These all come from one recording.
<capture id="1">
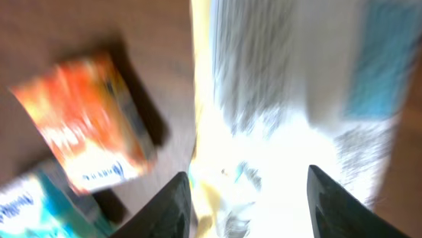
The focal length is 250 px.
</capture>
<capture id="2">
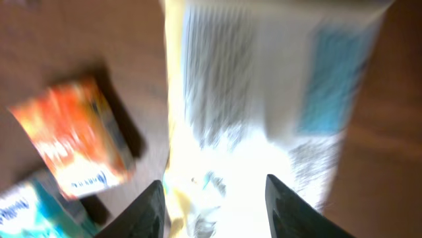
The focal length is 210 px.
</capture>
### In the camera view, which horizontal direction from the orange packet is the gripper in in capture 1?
right

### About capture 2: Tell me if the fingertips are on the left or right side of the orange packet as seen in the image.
right

